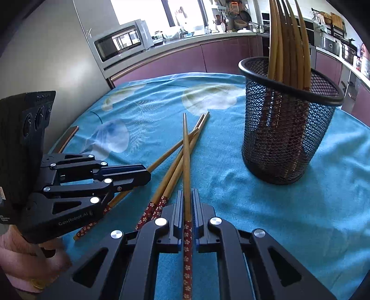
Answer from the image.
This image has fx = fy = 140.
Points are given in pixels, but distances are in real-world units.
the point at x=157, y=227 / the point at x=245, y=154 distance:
11.3cm.
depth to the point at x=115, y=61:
65.4cm.
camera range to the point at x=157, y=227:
7.4cm.
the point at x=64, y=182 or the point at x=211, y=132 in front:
The point at x=64, y=182.
